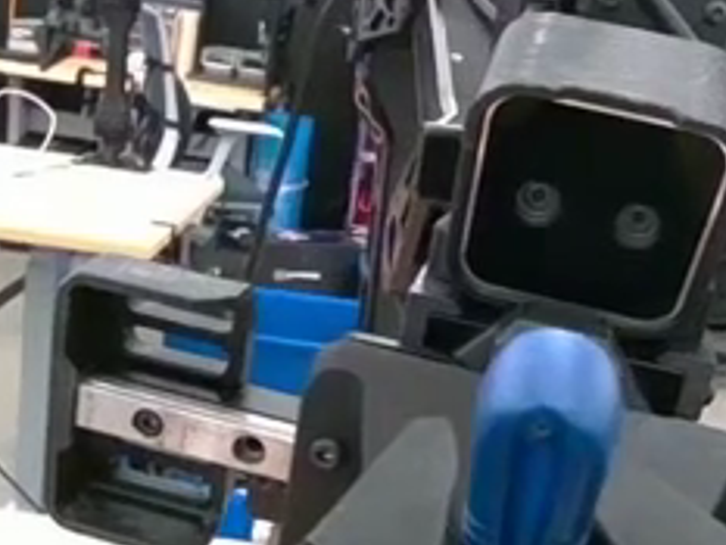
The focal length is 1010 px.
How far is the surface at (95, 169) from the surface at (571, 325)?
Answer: 2.287 meters
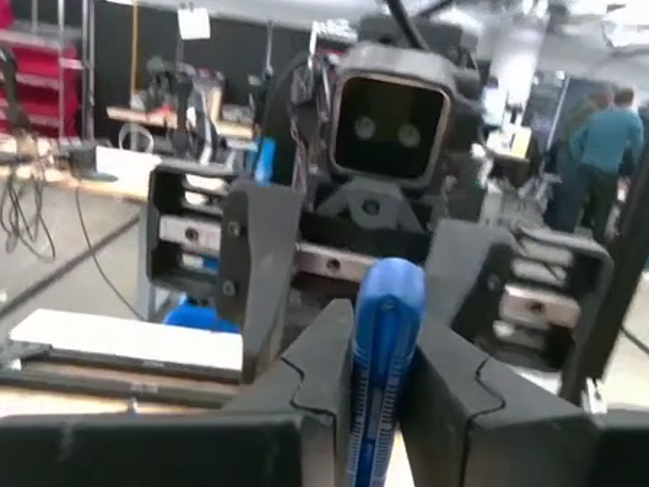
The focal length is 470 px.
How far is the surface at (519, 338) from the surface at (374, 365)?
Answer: 0.136 meters
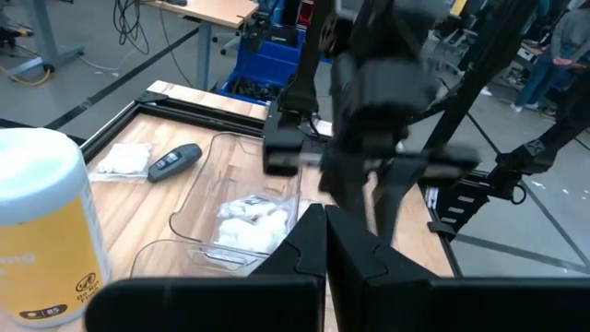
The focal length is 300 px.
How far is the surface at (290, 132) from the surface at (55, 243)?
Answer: 0.250 meters
